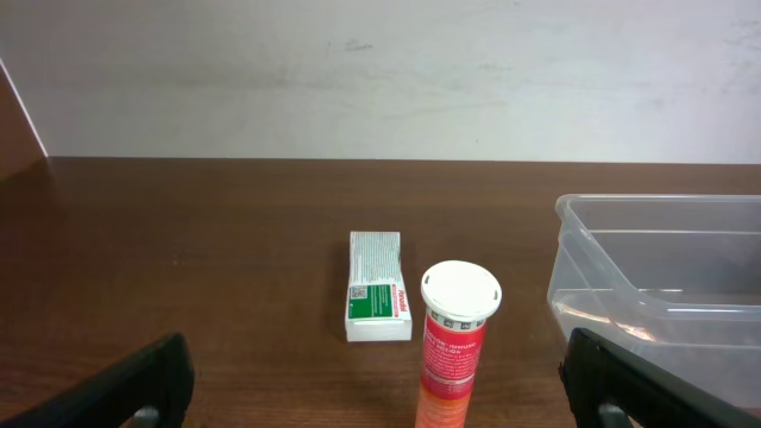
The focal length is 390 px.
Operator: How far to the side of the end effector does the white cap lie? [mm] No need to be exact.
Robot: 34 to the right
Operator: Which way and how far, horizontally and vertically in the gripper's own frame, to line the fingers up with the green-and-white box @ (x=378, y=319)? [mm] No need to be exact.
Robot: 1 to the left, 129 down
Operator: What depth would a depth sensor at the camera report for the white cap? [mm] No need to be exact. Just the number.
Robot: 162
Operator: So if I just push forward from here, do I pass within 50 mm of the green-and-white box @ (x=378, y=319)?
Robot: no
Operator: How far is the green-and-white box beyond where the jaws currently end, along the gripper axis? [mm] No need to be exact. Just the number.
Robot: 158
